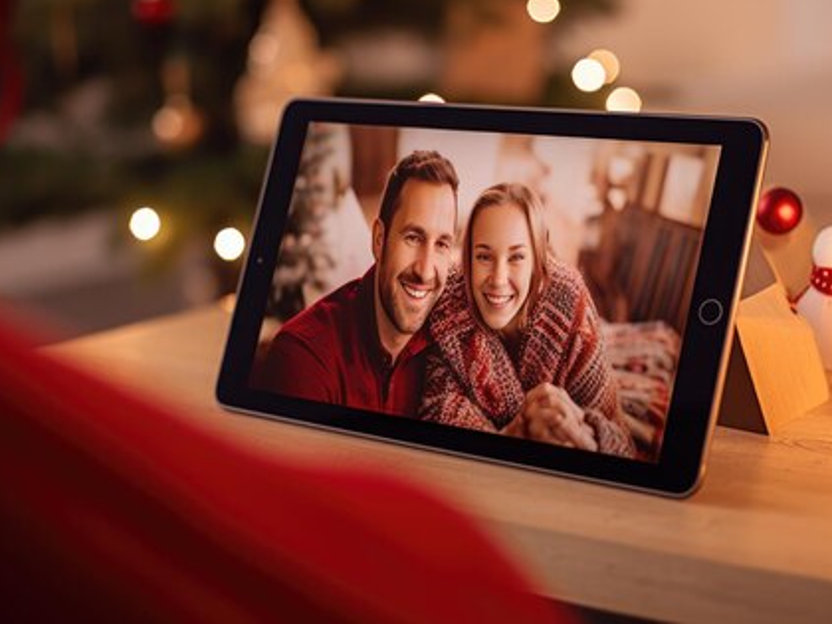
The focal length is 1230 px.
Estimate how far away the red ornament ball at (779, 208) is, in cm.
78.9
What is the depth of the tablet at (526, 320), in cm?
63.4
